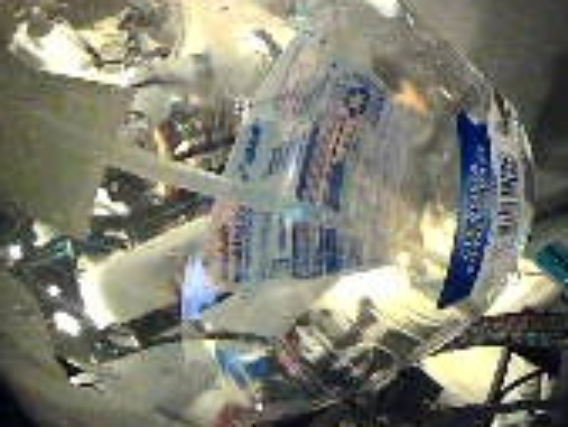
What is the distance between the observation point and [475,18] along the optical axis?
0.14 meters

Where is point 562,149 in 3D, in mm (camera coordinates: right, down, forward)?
(241, -41, 126)

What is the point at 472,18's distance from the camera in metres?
0.14

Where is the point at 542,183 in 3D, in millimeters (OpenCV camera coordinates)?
(239, -12, 155)

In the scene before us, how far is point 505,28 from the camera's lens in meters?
0.12

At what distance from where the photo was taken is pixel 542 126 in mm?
134

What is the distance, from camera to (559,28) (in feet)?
0.27

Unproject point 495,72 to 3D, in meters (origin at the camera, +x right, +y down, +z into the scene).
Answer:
(0.187, -0.126, 0.149)

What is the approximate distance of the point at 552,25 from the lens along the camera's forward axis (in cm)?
8.5

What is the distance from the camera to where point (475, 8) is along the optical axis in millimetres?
135

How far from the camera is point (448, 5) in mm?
154

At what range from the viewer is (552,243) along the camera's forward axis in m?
0.18
